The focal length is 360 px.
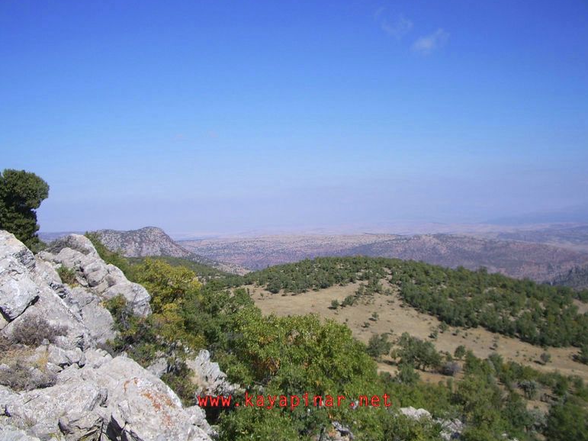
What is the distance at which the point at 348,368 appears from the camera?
1780 cm

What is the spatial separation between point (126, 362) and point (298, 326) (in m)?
8.58

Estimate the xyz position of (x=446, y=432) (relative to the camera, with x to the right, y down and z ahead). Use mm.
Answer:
(11438, 15905, 27403)

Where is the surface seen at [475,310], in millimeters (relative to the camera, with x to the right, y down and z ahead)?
(34493, 17112, 69449)

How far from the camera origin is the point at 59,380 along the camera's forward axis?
535 inches

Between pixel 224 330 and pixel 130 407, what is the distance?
18.2 m

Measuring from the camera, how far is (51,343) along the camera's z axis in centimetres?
1561

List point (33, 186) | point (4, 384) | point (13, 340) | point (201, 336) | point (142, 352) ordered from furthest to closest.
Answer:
point (33, 186) → point (201, 336) → point (142, 352) → point (13, 340) → point (4, 384)

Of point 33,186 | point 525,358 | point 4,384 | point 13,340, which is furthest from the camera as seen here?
point 525,358

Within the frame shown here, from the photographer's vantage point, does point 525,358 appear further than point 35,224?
Yes

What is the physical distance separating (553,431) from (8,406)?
132 feet

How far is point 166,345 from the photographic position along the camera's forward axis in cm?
2481

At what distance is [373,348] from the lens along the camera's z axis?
5195 cm

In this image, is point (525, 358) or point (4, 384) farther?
point (525, 358)

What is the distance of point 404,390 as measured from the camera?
35.0 meters

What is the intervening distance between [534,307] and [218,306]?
218 feet

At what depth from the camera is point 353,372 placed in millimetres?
18680

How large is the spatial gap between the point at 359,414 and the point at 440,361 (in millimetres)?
40369

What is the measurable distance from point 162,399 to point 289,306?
5212cm

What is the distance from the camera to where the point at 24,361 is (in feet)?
45.6

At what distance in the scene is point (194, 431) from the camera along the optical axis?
43.9 feet

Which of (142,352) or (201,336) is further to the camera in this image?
(201,336)

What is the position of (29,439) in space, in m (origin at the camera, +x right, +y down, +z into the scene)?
(-7.47, 6.20, 10.26)
